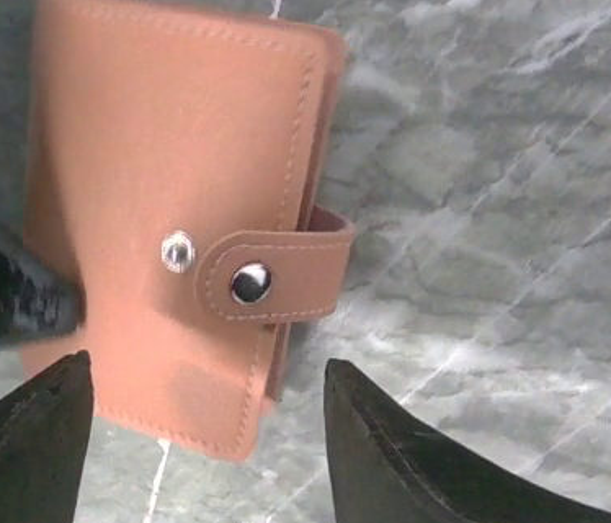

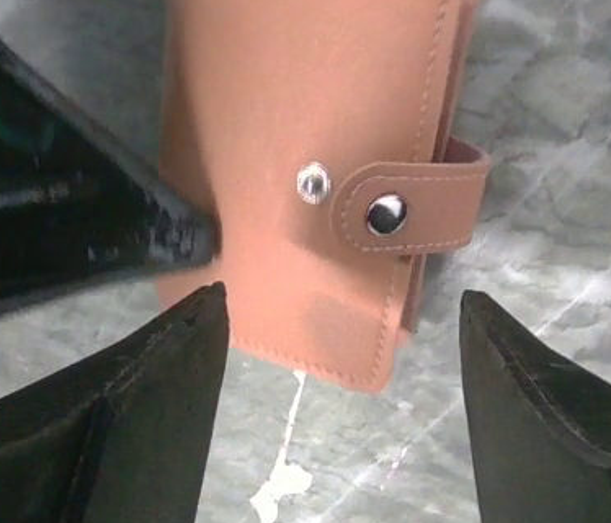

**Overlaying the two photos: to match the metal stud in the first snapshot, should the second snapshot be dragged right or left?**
Left

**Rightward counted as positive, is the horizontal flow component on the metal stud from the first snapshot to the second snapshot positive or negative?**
Positive

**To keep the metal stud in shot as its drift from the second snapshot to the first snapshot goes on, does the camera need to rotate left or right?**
Left

